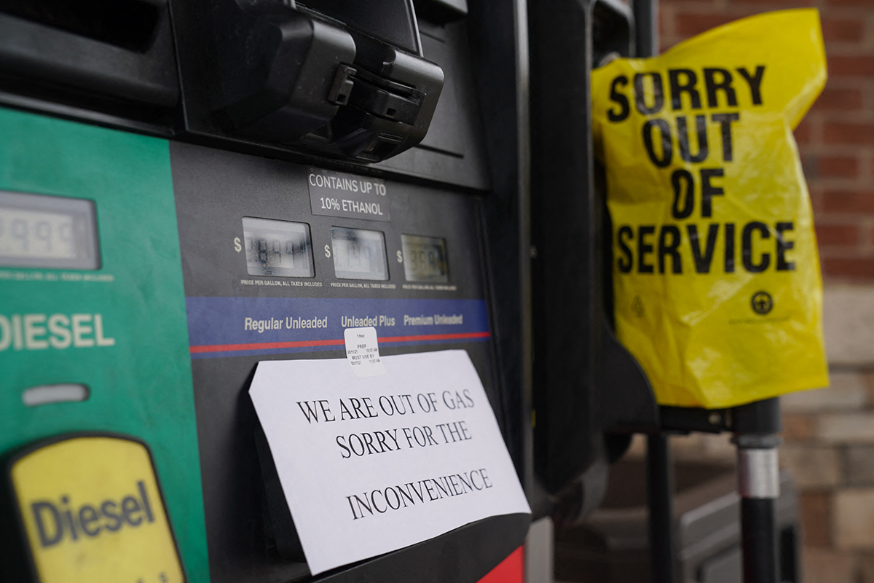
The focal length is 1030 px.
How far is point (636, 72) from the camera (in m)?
1.504
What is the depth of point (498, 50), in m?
1.380
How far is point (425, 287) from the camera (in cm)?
127.0
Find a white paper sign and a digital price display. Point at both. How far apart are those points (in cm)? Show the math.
White paper sign: pixel (383, 452), depth: about 109.8 cm
Digital price display: pixel (278, 248), depth: about 110.7 cm
Offset across the image: about 24.6 cm
Depth offset = 110.7 - 109.8 = 0.9 cm
Total distance = sqrt(offset across the image^2 + depth offset^2) = sqrt(24.6^2 + 0.9^2) = 24.6 cm
